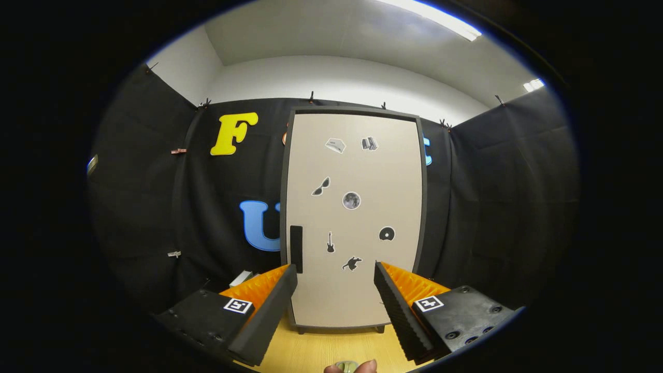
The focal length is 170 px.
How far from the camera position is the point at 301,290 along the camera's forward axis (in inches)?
14.97

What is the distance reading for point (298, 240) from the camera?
390mm

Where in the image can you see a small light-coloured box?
(242, 277)

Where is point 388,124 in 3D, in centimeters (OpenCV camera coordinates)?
(14.7, -22.1, 42.2)

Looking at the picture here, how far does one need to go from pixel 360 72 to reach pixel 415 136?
139.2cm

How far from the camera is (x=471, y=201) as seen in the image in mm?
837

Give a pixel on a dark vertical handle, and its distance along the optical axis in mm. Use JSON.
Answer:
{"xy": [296, 249], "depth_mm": 387}

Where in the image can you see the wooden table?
(320,352)

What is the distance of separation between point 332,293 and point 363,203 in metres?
0.296

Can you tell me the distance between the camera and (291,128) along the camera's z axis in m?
0.404

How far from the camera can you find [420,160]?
0.422m

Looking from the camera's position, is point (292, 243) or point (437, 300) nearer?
point (437, 300)

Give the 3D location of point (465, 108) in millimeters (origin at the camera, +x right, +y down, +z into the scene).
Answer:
(1579, -1193, 1347)

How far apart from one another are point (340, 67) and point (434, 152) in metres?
1.261

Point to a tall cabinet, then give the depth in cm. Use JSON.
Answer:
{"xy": [357, 217], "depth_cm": 40.4}

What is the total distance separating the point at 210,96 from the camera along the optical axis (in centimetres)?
101.0

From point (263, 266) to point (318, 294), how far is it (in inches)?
23.81

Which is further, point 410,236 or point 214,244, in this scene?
point 214,244

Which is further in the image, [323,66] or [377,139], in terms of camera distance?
[323,66]

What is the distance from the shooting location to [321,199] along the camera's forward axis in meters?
0.401

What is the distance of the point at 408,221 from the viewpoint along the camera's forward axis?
40.9 cm
